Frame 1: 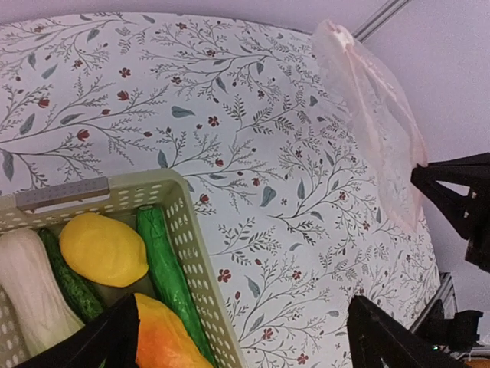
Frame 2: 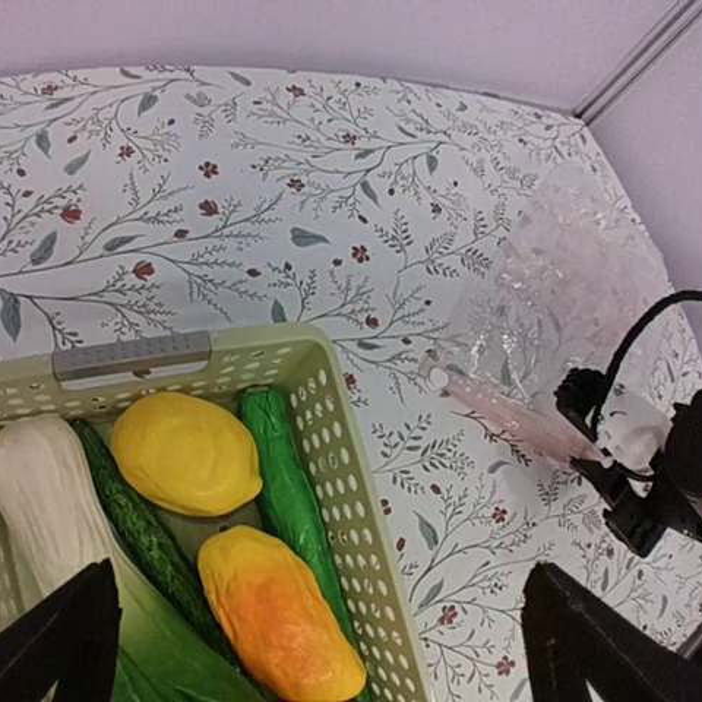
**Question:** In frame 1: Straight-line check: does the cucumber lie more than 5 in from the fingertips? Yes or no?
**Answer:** yes

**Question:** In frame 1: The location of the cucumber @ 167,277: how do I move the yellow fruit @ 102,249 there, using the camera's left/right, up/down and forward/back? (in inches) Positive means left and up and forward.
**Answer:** -1.6, -1.4, 1.7

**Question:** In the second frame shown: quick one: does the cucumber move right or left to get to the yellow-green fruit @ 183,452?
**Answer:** left

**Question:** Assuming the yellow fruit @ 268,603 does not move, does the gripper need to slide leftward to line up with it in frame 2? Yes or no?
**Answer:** yes

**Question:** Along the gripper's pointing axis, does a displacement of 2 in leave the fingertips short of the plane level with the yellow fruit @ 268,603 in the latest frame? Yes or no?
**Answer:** yes

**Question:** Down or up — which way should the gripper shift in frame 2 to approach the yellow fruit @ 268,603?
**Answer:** down

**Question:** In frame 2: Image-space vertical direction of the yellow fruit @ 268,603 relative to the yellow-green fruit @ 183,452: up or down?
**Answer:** down

